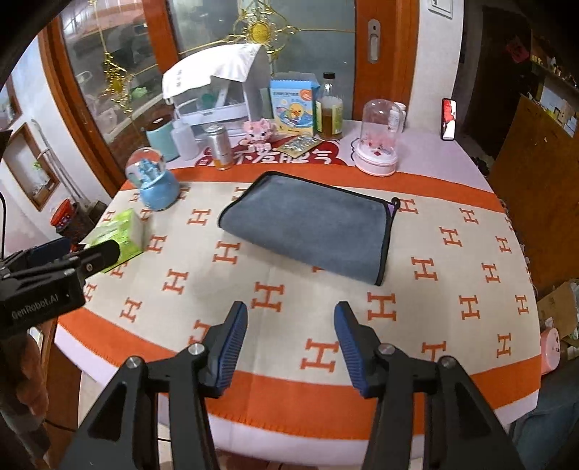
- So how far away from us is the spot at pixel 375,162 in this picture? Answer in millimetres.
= 443
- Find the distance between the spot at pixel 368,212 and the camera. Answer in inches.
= 15.7
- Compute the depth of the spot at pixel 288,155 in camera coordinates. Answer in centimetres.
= 53.8
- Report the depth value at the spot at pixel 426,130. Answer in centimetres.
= 61.8
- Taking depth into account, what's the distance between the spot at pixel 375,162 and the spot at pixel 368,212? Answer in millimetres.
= 138
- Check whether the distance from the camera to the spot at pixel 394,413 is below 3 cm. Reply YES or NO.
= NO.
